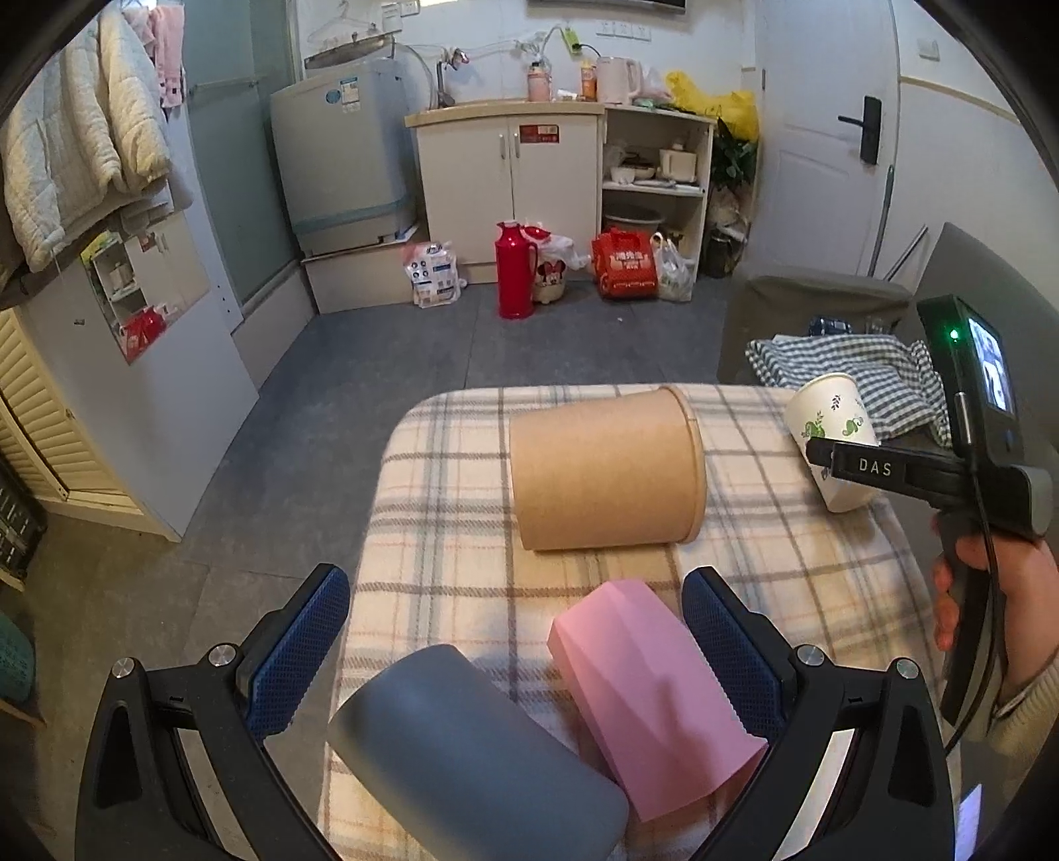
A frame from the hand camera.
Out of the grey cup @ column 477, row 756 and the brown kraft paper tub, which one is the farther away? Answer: brown kraft paper tub
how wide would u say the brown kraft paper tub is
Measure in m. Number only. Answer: 0.089
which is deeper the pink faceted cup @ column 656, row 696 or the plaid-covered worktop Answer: plaid-covered worktop
